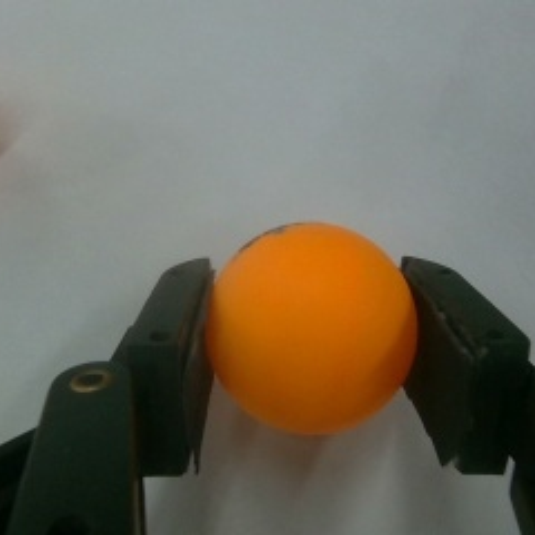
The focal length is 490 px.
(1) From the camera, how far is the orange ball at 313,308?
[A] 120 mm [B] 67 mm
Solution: B
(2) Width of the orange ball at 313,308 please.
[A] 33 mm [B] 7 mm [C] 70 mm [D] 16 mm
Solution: A
